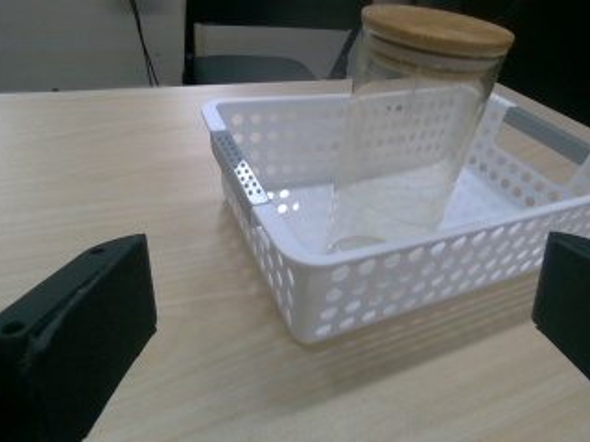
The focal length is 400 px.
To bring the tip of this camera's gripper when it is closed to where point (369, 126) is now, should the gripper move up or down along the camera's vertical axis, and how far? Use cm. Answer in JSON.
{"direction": "up", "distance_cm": 5.2}

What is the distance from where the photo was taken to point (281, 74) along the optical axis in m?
1.142

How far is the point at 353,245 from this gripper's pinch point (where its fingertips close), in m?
0.111

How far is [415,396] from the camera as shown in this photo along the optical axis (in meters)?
0.202

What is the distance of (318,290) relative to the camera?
182mm

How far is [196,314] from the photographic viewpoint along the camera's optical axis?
0.229 m

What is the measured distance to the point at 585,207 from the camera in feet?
0.756

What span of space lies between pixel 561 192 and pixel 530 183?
0.088 ft

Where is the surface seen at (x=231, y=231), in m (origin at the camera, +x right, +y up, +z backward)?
(-0.045, -0.007, -0.289)

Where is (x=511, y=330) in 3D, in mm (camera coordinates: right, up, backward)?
(133, -67, -240)

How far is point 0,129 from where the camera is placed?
0.370 m

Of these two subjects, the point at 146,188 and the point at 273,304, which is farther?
the point at 146,188

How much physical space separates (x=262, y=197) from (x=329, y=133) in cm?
15.2

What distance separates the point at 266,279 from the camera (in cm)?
24.3

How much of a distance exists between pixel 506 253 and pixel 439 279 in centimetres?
4.7

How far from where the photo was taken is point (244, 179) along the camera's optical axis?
205mm

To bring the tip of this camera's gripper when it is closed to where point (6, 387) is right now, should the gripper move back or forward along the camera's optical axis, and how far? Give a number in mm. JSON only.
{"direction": "back", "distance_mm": 58}

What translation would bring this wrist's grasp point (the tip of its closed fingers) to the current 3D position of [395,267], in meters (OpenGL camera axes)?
(0.037, -0.015, -0.081)

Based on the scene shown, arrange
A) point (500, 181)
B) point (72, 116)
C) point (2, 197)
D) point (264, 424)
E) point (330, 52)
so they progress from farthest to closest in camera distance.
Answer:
point (330, 52)
point (72, 116)
point (500, 181)
point (2, 197)
point (264, 424)

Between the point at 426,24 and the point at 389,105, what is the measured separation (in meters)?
0.036

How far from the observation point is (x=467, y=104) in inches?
6.75

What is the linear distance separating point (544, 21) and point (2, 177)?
126.2 cm

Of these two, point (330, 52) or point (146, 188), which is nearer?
point (146, 188)

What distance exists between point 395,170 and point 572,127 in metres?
0.478

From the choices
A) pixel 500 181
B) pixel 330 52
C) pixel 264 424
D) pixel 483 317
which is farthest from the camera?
pixel 330 52

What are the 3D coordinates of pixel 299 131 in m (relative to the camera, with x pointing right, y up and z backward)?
(0.004, 0.070, -0.316)

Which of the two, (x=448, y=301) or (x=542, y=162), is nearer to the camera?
(x=448, y=301)
